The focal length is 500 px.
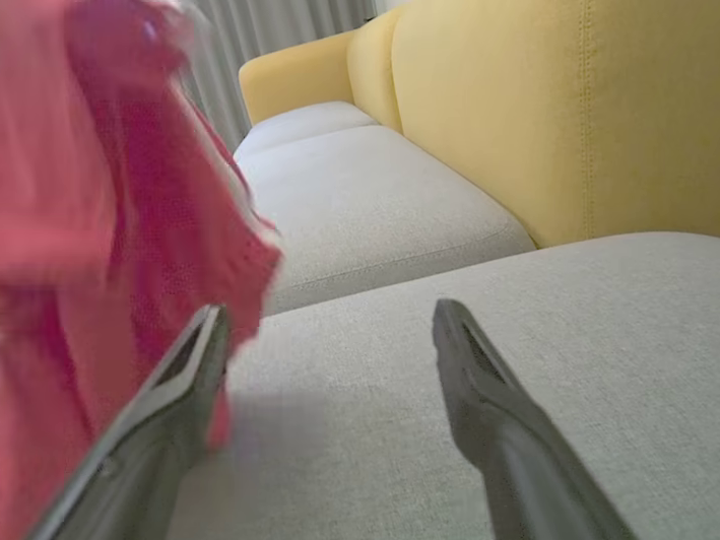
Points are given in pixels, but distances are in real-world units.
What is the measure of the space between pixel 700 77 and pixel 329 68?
7.488ft

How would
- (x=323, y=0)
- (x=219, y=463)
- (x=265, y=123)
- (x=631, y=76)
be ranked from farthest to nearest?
1. (x=323, y=0)
2. (x=265, y=123)
3. (x=631, y=76)
4. (x=219, y=463)

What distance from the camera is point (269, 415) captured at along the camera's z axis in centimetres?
31.2

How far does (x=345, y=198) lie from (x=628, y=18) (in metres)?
0.43

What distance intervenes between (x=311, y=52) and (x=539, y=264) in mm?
2440

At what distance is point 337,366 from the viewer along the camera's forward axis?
0.35 metres

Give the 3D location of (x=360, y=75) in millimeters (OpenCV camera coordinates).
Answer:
(-2, -817, 2125)

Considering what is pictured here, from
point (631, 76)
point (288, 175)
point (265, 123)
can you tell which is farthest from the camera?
point (265, 123)

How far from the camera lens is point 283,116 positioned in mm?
2479

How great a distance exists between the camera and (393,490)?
245mm

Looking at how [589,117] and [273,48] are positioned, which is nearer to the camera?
[589,117]

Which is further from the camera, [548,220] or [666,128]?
[548,220]

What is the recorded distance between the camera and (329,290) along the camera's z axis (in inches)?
24.52

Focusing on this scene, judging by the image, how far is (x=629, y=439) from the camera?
25.2cm

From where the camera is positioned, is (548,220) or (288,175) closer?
(548,220)

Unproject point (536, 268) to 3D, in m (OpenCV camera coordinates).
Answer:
(0.154, -0.001, 0.450)

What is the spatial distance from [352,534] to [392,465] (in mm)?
43

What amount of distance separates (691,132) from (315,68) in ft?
7.54

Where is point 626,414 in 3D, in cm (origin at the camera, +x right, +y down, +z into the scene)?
(13.7, 7.5, 26.6)

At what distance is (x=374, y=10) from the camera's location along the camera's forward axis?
324.6 centimetres

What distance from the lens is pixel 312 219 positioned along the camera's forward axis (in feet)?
2.42

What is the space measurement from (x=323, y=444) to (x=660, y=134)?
0.49 metres

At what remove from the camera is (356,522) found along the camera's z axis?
233 millimetres
